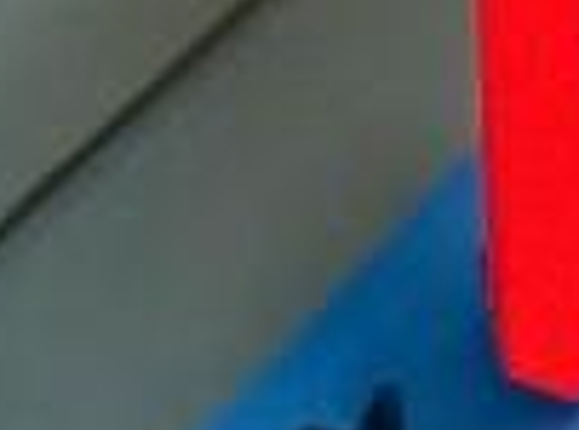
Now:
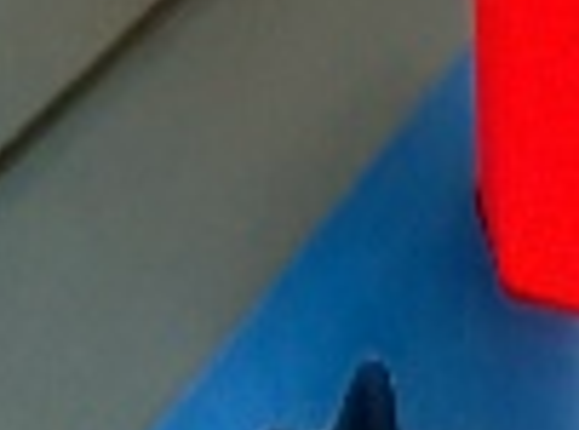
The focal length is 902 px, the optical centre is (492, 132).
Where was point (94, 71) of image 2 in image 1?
[146, 96]
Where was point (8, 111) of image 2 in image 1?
[77, 126]
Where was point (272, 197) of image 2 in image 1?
[288, 205]
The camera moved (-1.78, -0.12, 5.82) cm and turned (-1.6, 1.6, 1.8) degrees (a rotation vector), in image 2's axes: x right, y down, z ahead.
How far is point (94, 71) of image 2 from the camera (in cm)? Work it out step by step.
In image 1: (146, 96)
Lens distortion: small, but non-square pixels can throw off triangulation
Depth: about 28.4 cm
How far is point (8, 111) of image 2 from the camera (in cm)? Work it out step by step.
In image 1: (77, 126)
Lens distortion: small
With the camera's turn undone = (77, 126) rotated by (1.6, -1.6, -1.8) degrees = (46, 114)
Parallax in x = 46 - 8 = 38 px
Pixels from centre = 46 - 492 = -446 px
Depth = (focal length * move right - pixels from centre * move ahead) / parallax = (902 * (-1.78) - (-446) * 5.82) / 38 = (-1605.56 - (-2595.72)) / 38 = 990.16 / 38 = 26.1 cm
